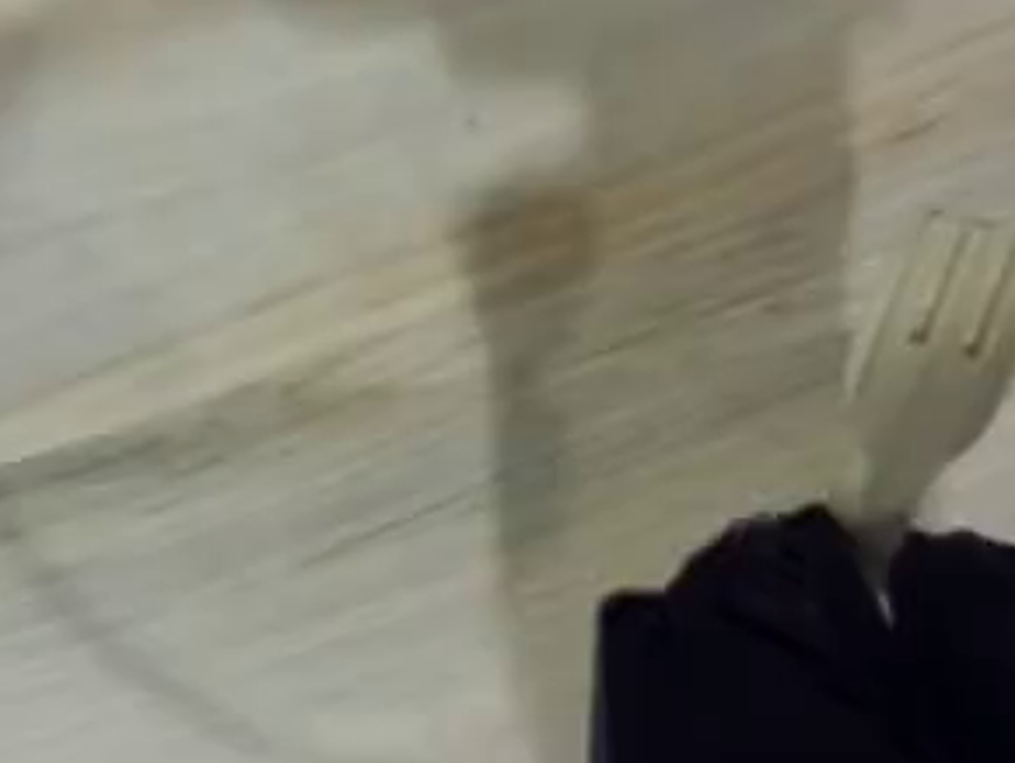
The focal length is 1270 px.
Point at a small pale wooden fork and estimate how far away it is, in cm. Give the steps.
Pixel: (950, 330)
Edges: (857, 351), (988, 424)
Size in the image = sqrt((988 - 857)^2 + (424 - 351)^2) = 150 px
Real size ≈ 2.4 cm
Distance = focal length * real size / size in the image = 1270 * 2.4 / 150 = 20.3 cm
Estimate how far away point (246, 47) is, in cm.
28.2
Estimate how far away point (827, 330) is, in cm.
30.4
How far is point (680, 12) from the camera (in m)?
0.284
